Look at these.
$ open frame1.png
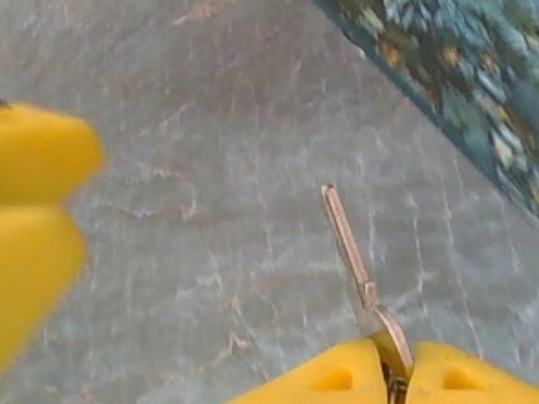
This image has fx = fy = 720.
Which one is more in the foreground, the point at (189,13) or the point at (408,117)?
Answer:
point at (408,117)
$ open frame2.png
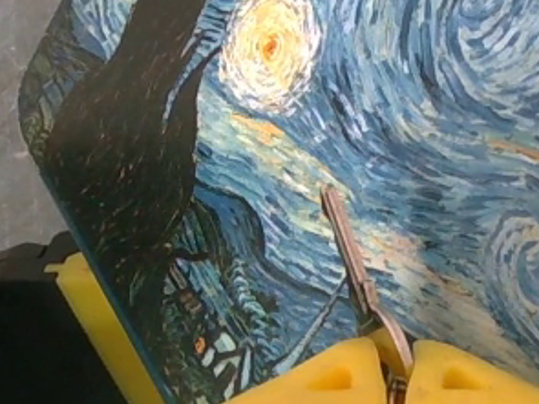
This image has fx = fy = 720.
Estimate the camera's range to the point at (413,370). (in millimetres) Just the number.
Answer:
84
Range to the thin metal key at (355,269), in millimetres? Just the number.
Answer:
105
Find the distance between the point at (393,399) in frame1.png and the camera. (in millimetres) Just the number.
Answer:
79
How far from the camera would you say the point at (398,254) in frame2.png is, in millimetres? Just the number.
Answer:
101
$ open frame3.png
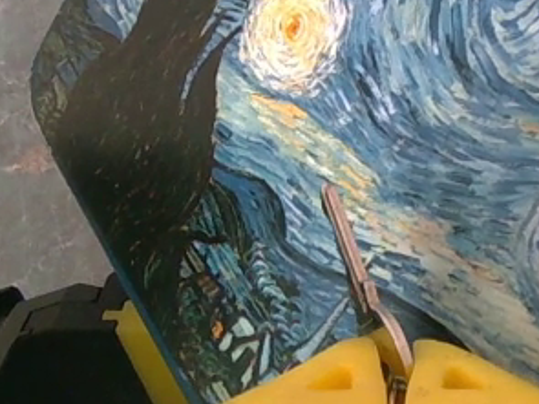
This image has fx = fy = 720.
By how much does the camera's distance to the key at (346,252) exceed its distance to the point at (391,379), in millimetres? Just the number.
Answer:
22
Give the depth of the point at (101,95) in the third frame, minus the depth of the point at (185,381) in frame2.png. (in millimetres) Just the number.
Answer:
21
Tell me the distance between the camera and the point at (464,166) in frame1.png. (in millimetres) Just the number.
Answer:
236
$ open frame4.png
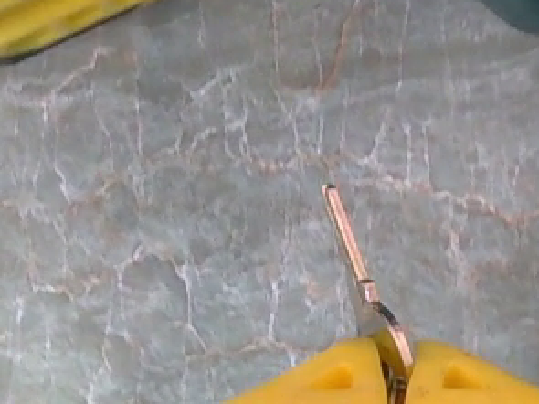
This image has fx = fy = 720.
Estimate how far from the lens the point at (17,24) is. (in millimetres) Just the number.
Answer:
148
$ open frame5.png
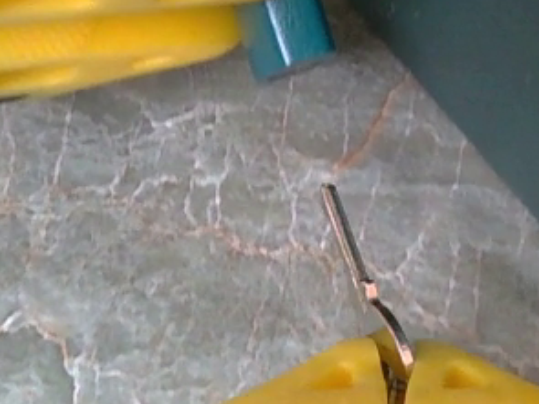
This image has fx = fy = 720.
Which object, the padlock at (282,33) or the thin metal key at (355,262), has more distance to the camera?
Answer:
thin metal key
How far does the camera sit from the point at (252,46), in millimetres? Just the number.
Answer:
93
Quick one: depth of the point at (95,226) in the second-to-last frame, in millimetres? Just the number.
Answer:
199
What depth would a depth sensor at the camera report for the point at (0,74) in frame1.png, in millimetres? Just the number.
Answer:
553
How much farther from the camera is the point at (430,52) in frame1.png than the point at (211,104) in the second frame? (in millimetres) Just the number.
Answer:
27
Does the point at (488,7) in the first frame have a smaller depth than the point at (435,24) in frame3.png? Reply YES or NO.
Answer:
NO.
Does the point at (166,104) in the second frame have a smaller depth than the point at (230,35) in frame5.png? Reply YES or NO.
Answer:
NO.
